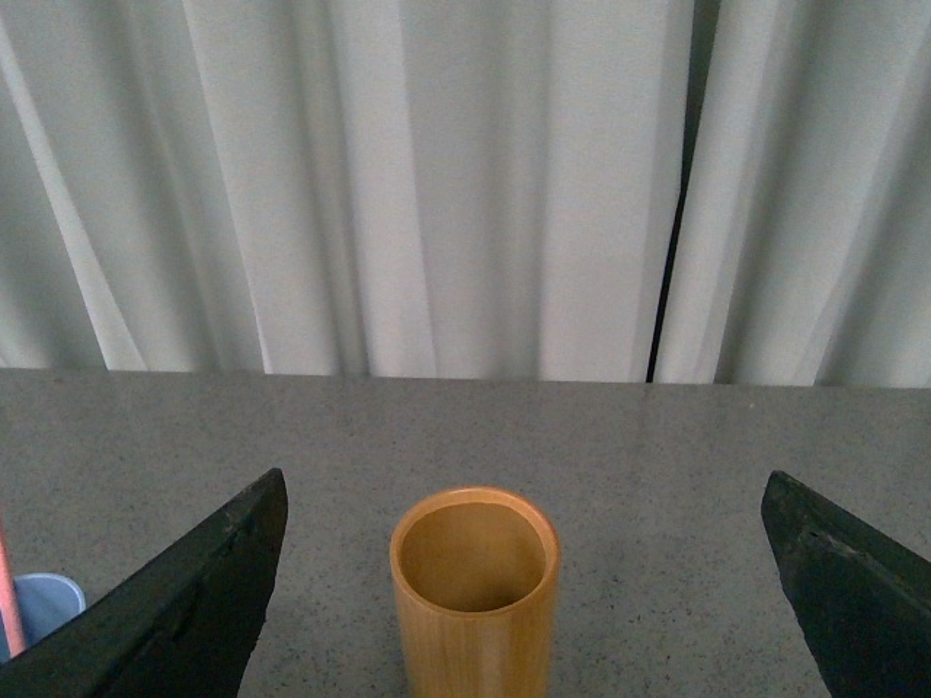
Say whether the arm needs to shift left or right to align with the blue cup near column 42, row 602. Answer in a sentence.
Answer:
With respect to the fingers, the blue cup near column 42, row 602 is located on the left.
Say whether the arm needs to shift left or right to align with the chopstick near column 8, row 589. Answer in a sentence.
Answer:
With respect to the fingers, the chopstick near column 8, row 589 is located on the left.
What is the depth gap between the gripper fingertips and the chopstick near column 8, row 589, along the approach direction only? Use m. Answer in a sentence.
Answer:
The axial distance from the jaws to the chopstick near column 8, row 589 is 0.108m.
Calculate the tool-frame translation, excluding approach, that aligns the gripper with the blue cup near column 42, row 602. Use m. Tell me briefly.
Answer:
The gripper should go 0.228m left and 0.189m down.
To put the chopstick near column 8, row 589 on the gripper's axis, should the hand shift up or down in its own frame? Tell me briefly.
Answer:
Go down.
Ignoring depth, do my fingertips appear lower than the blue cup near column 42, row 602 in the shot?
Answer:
No.
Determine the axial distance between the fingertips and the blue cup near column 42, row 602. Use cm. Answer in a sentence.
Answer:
The along-axis distance from the fingertips to the blue cup near column 42, row 602 works out to 11.7cm.
